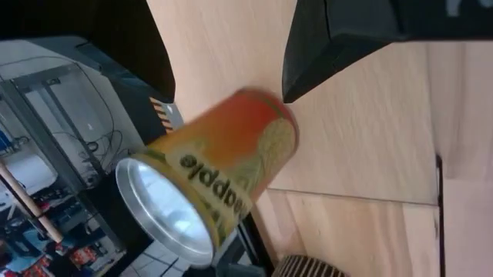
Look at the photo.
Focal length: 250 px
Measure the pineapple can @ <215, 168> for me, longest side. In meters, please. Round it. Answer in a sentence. I make the pineapple can @ <215, 168> about 0.11 m.
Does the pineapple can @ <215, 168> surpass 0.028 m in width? yes
